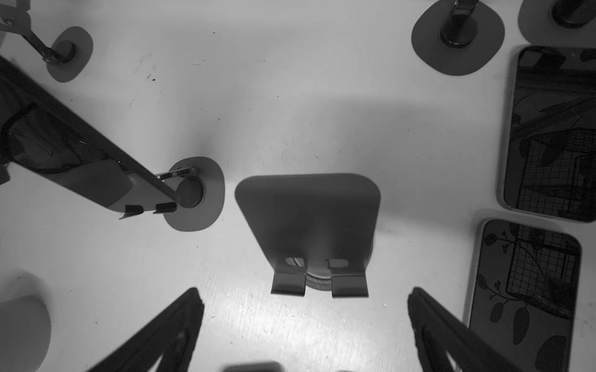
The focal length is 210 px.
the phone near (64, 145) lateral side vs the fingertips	Left.
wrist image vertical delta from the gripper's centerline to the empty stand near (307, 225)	Up: 2.0 cm.
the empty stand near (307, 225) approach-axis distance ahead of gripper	2.5 cm.
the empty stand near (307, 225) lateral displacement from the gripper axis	Right: 0.2 cm.
